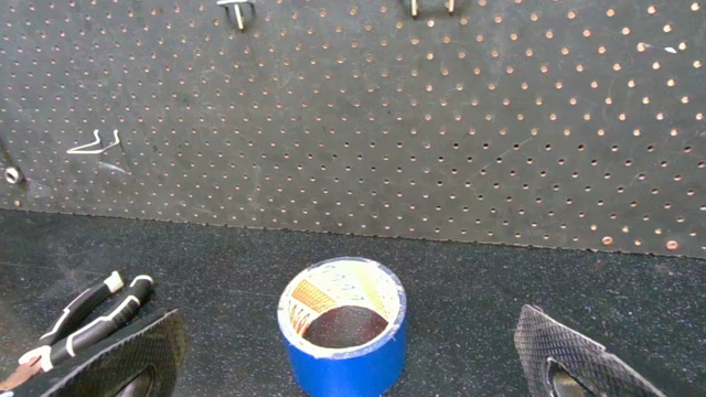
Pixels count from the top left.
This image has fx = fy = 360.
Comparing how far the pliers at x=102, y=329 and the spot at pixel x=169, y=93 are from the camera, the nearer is the pliers at x=102, y=329.
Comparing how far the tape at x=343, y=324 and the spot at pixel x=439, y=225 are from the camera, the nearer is the tape at x=343, y=324.
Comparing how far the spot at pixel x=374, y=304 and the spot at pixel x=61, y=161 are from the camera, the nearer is the spot at pixel x=374, y=304.
